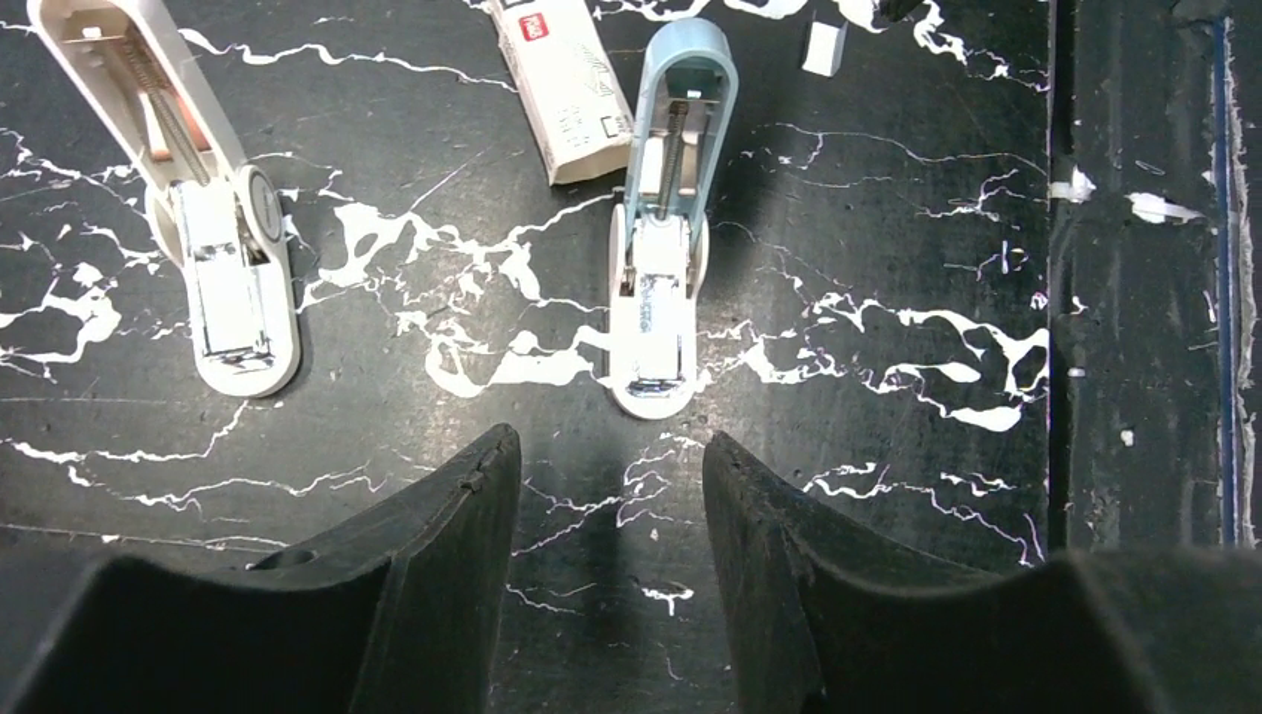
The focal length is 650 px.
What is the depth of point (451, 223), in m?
0.21
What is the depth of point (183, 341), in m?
0.19
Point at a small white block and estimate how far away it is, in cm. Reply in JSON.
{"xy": [826, 43], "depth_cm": 23.5}
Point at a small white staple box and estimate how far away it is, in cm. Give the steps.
Pixel: (549, 40)
Opposite edges: (521, 97), (609, 65)
Span in pixels = √((609 − 521)² + (97 − 65)²) = 94 px
Real span ≈ 3.0 cm
Depth = focal length × real span / span in pixels = 650 × 3.0 / 94 = 20.7 cm
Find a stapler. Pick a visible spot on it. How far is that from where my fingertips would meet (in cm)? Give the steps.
Where the fingertips would meet: pixel (609, 440), depth ≈ 14.9 cm
Stapler: pixel (660, 229), depth ≈ 19.6 cm
Forward = object depth − fingertip depth = 19.6 − 14.9 = 4.7 cm
Right of the fingertips ≈ 1.5 cm
Down from the fingertips ≈ -5.8 cm
Distance = √(forward² + right² + down²) = √(4.7² + 1.5² + (-5.8)²) = 7.6 cm
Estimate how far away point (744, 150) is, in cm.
22.6
